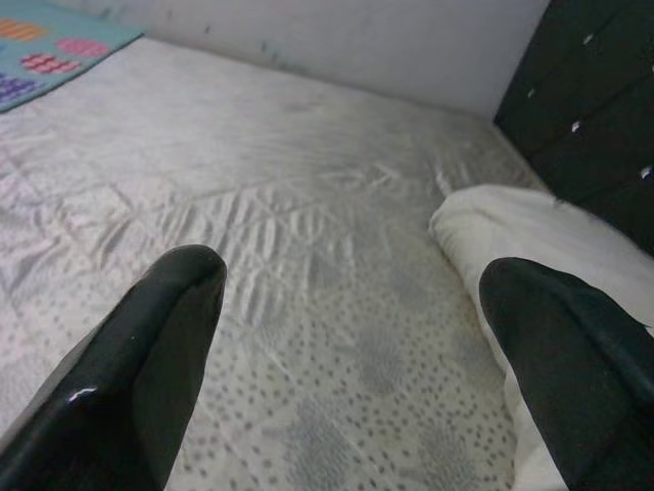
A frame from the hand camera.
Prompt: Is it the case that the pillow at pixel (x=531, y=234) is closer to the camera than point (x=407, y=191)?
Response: Yes.

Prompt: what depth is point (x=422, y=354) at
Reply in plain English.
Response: The depth of point (x=422, y=354) is 575 millimeters.

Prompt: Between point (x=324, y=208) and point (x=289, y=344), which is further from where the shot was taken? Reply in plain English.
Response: Of point (x=289, y=344) and point (x=324, y=208), the camera is farther from point (x=324, y=208).

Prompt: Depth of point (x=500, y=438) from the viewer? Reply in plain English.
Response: Point (x=500, y=438) lies at roughly 499 millimeters from the camera.

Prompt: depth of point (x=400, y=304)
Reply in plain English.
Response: From the lens, point (x=400, y=304) is about 644 millimeters away.

